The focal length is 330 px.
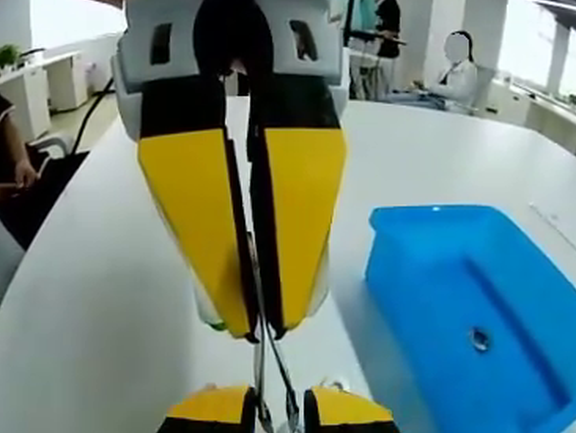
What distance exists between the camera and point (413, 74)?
157.89 inches

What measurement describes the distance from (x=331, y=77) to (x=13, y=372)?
0.222 metres

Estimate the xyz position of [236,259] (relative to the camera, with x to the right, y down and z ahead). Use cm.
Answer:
(-1.1, 0.9, 7.1)

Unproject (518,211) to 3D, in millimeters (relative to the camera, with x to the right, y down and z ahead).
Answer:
(289, -11, 346)

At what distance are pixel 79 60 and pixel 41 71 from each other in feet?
2.887

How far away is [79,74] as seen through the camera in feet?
10.663

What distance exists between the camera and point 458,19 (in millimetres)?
3153

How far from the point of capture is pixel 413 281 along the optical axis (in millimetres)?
165

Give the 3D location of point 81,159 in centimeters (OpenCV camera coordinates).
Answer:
(-58.3, -17.0, 80.4)

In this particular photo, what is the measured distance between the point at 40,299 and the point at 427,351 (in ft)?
0.815

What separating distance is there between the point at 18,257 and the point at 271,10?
0.885 feet

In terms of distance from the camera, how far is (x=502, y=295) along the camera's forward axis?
0.700 feet

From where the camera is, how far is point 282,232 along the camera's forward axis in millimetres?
74

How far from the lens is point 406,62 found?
3.945 m

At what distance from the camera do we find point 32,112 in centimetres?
235.5

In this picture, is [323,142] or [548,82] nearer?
[323,142]

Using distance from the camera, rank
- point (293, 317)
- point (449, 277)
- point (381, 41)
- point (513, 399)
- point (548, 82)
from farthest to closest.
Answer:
point (548, 82) > point (381, 41) > point (449, 277) > point (513, 399) > point (293, 317)

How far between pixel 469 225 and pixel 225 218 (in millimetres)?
224

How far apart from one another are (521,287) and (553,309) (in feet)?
0.109

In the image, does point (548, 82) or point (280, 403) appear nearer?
point (280, 403)

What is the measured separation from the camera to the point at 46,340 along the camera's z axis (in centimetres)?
15.5

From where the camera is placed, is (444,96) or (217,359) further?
(444,96)

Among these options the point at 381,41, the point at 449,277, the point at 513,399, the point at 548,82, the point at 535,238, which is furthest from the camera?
the point at 548,82
